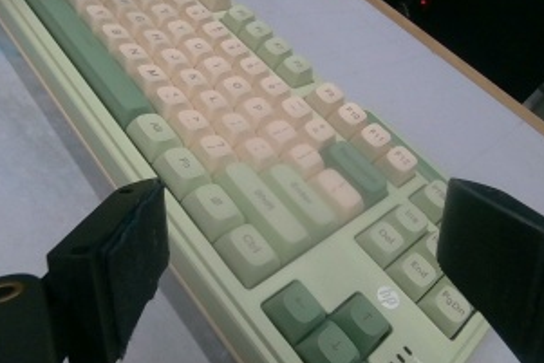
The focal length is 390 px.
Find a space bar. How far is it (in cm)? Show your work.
Pixel: (120, 94)
Edge pixels: (73, 61), (99, 41)
Size in the image = √((99 - 73)² + (61 - 41)²) = 33 px
Real size ≈ 1.7 cm
Distance from the camera = focal length · real size / size in the image = 390 · 1.7 / 33 = 20.1 cm
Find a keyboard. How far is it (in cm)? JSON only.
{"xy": [306, 197], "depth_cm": 17.8}
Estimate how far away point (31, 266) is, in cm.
14.8
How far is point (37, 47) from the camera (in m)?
0.20
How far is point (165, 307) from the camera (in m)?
0.15
